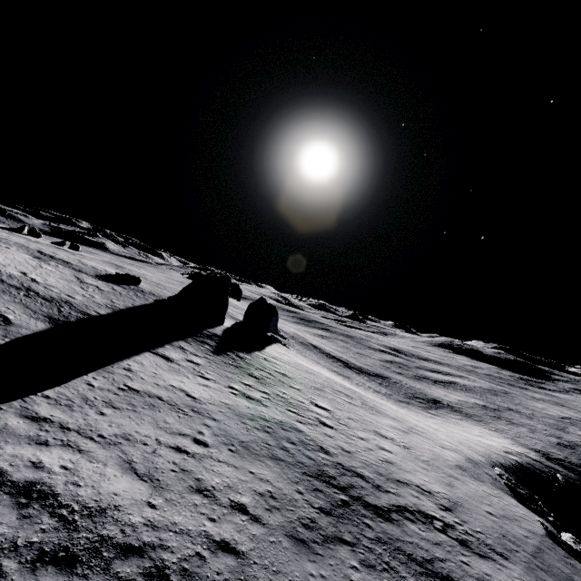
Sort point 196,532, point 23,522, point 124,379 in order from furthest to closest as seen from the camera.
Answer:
1. point 124,379
2. point 196,532
3. point 23,522

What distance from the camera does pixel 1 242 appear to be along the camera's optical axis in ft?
106

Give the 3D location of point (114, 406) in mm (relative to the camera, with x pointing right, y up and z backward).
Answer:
(-7488, -4934, -12383)

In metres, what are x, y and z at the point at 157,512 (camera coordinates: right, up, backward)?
(-3.72, -6.20, -8.12)

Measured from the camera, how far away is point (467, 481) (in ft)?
58.9

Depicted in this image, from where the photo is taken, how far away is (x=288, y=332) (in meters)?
73.8

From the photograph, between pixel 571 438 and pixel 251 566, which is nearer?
pixel 251 566

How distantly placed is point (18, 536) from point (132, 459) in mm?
3461

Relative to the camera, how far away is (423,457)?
1878cm

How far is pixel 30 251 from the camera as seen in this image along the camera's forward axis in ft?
111

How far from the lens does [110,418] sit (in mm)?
11523

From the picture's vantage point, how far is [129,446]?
34.0 ft

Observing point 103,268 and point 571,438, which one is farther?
point 571,438

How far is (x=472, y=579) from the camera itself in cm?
980

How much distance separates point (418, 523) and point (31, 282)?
2967cm

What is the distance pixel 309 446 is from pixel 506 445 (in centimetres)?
5276

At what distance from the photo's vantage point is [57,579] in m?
5.87

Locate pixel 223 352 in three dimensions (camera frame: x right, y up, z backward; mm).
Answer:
(-5972, -5566, -26000)

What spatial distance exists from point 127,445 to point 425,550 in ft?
37.0

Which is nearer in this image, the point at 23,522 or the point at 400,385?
the point at 23,522

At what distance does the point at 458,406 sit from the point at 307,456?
7220cm

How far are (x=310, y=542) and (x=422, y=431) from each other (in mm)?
22285

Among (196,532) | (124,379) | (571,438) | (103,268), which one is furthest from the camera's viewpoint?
(571,438)
